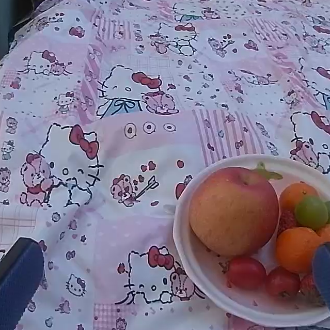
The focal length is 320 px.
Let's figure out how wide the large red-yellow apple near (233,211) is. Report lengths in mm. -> Best guess: 79 millimetres.
